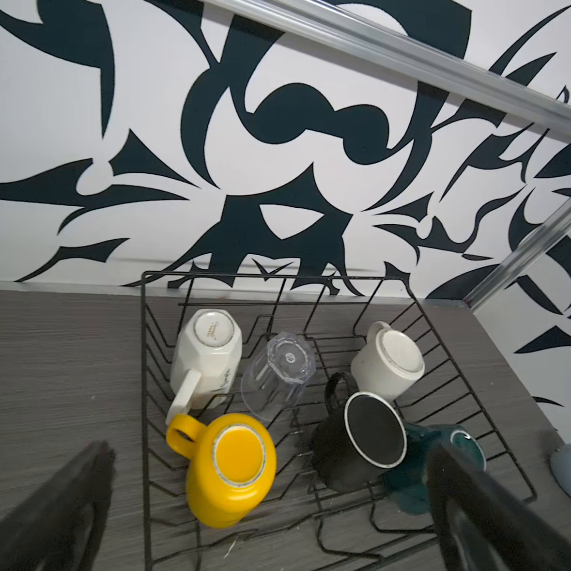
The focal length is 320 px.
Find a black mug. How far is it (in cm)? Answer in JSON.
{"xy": [359, 439], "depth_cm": 35.6}
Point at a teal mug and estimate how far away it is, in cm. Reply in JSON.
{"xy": [405, 481], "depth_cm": 40.4}
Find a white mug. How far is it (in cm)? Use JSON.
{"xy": [388, 364], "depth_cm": 46.7}
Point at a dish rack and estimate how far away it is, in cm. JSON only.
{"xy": [314, 532], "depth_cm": 39.4}
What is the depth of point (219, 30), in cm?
34.4
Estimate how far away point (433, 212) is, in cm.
62.2
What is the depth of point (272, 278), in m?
0.628
